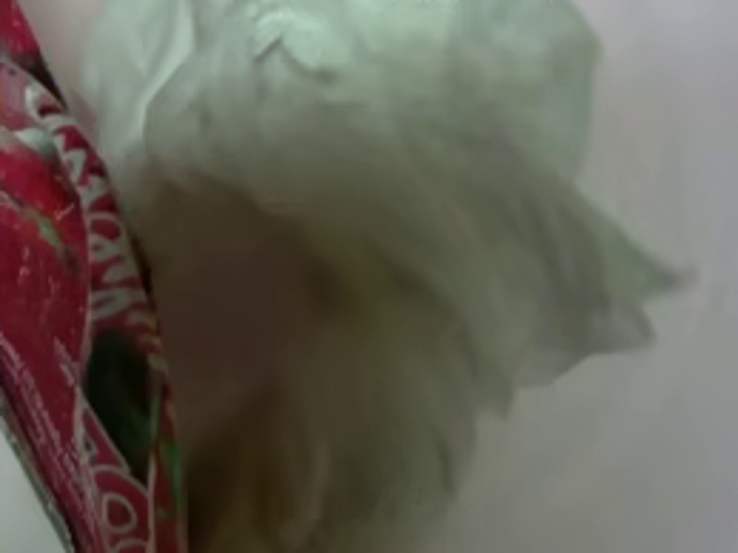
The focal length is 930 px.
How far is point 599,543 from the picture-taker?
11.0 centimetres

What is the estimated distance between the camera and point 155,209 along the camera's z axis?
0.11 m

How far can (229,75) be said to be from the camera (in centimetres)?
11.2

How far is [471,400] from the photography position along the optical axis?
112mm

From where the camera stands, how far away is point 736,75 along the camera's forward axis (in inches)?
4.56

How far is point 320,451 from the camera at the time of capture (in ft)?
0.36

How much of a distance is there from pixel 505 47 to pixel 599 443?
4.7cm

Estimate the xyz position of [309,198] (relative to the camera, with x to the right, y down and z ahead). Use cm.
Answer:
(-0.8, -0.9, 11.2)

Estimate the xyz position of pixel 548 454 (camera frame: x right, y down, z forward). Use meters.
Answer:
(0.020, 0.020, 0.111)

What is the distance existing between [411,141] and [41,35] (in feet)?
0.16

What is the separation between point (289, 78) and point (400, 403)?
41 millimetres

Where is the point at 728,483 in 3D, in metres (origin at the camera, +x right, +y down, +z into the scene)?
(0.038, 0.023, 0.110)

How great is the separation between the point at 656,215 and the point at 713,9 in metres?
0.03

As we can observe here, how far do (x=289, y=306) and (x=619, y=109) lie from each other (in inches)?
1.75

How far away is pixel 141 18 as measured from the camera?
0.11 meters

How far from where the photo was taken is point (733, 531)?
0.11 metres

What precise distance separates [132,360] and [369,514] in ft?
0.13

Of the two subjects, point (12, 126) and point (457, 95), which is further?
point (457, 95)

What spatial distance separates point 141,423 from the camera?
0.276ft

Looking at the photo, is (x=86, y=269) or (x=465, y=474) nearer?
(x=86, y=269)

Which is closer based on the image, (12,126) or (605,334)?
(12,126)
